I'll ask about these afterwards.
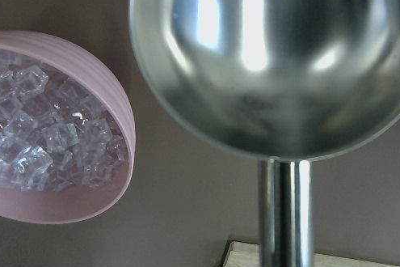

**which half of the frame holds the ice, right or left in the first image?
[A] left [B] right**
A

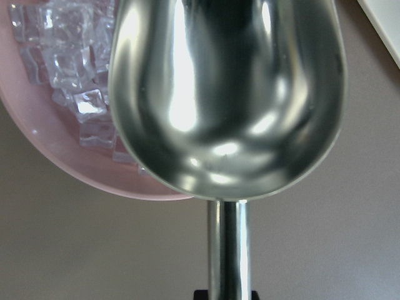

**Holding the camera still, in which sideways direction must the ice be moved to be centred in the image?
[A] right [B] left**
A

